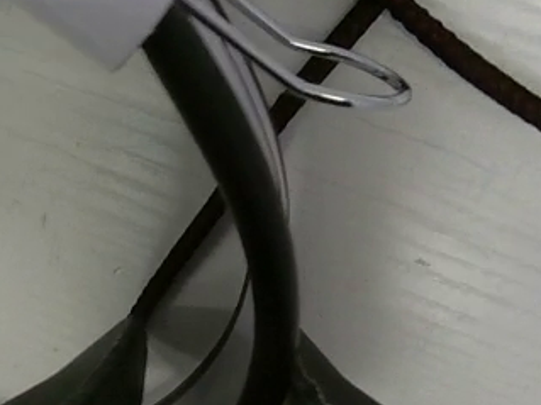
The z-distance from the camera to the black headband @ 270,270 is 0.11 metres.
The camera sees point 199,14 at a depth of 0.09 metres.
The vector from the black headband @ 270,270 to point 470,226 has a length of 0.05 metres.
Point 470,226 appears at a camera distance of 0.14 metres.
